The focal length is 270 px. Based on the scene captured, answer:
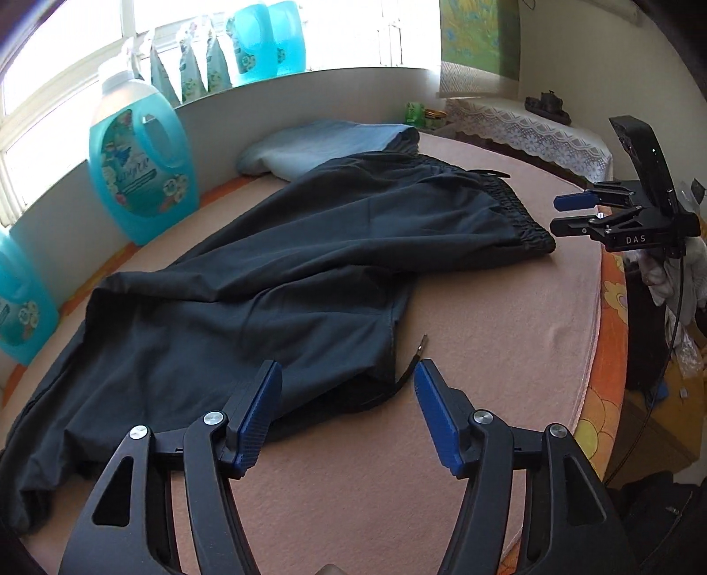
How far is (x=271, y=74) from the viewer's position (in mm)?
465

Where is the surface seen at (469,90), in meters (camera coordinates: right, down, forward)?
(0.526, -0.876, 0.855)

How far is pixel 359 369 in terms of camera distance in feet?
0.536

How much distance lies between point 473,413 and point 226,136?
0.529 metres

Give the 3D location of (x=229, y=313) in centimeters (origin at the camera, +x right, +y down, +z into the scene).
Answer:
(-9.7, 1.8, 20.8)

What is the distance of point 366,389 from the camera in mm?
170

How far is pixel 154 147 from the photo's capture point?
28.0 centimetres

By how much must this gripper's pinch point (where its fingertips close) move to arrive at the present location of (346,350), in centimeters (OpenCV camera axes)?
(-0.1, 0.5, 4.9)

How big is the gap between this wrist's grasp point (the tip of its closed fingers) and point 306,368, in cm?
5.3

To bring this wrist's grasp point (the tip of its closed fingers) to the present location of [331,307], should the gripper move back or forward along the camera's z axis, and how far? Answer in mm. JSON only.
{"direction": "forward", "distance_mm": 80}

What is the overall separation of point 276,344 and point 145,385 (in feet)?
0.403

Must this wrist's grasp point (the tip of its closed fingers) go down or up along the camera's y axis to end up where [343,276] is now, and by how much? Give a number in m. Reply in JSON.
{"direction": "up", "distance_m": 0.047}

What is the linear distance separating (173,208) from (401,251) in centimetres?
34.7

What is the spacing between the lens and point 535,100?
2.453 feet

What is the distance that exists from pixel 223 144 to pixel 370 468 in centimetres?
52.0

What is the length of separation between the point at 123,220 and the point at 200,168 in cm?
17.5

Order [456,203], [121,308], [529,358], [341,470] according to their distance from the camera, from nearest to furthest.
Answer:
[341,470] → [529,358] → [121,308] → [456,203]

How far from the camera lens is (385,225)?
264mm

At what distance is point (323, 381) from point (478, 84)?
139.6 centimetres

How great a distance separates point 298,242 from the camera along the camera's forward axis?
258mm

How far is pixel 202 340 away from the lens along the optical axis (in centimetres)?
19.6

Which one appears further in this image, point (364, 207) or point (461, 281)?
point (364, 207)

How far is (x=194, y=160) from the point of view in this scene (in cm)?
38.1

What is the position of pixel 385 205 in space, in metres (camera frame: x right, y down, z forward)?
(0.040, -0.094, 0.282)

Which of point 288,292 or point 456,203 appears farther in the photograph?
point 456,203

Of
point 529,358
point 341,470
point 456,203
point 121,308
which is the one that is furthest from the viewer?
point 456,203
